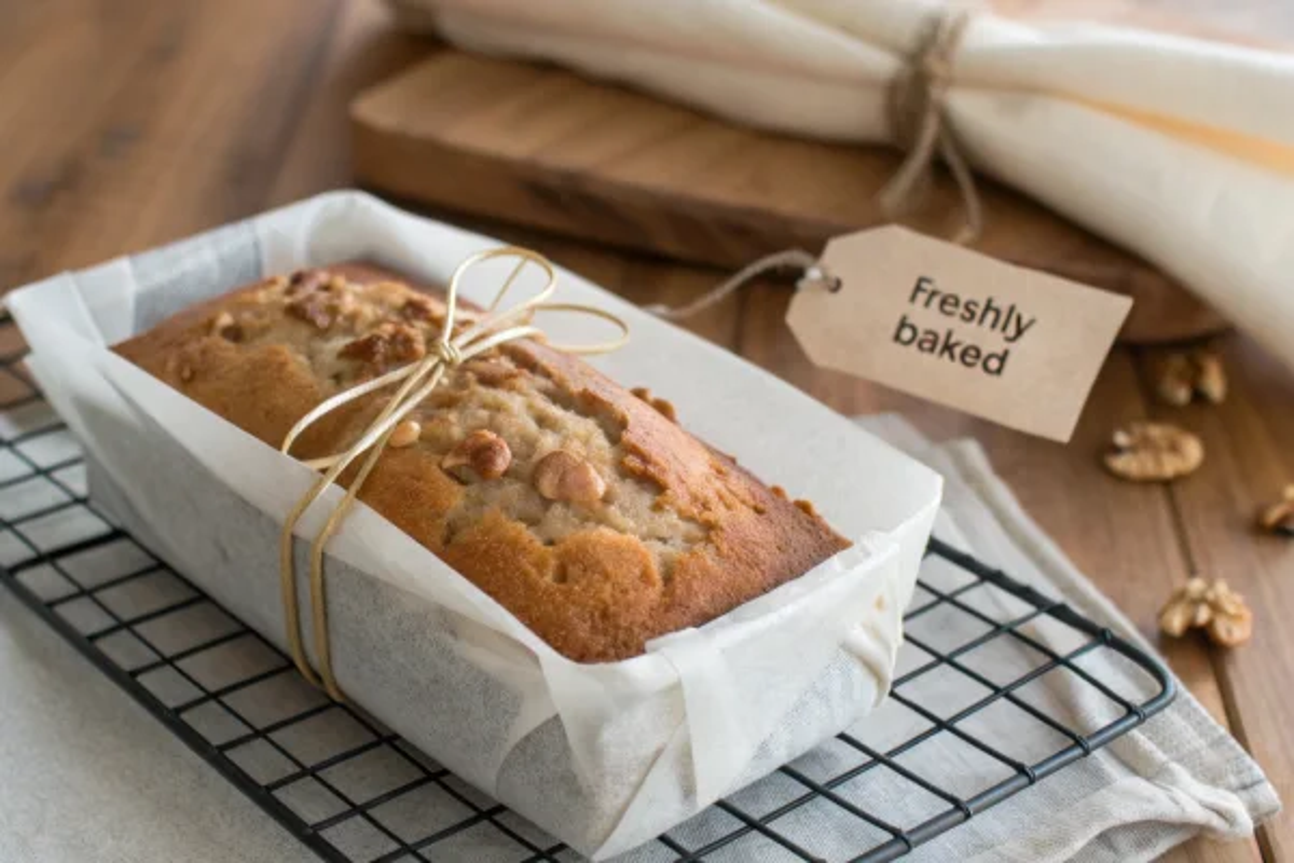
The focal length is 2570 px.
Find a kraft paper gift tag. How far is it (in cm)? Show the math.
Position in the image: (956, 326)
Opposite edges: (801, 292), (1103, 361)
Size in pixels = sqrt((1103 - 801)^2 + (361 - 292)^2) = 310 px
Real size ≈ 8.4 cm
Distance from the camera = focal length * real size / size in pixels = 2570 * 8.4 / 310 = 69.6 cm
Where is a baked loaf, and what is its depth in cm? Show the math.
Position in the image: (499, 458)
Opposite edges: (175, 316), (783, 581)
Size in pixels = sqrt((783 - 175)^2 + (581 - 316)^2) = 663 px
Real size ≈ 16.3 cm
Distance from the camera = focal length * real size / size in pixels = 2570 * 16.3 / 663 = 63.2 cm
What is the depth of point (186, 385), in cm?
67.9
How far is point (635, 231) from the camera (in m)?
0.874
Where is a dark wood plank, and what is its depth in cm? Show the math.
Position in the image: (689, 180)
Opposite edges: (352, 108), (1219, 322)
Size in pixels = sqrt((1219 - 352)^2 + (322 - 108)^2) = 893 px
Real size ≈ 30.5 cm
Distance from the camera = focal length * real size / size in pixels = 2570 * 30.5 / 893 = 87.8 cm
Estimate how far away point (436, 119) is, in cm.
90.2
